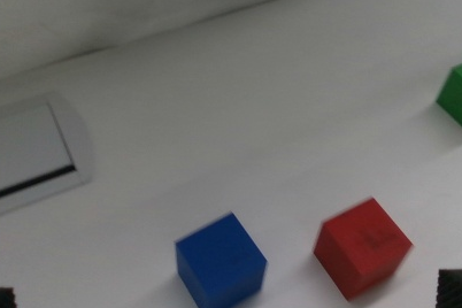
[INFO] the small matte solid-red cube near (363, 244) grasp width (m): 0.063
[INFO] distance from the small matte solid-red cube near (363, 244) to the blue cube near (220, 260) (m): 0.101
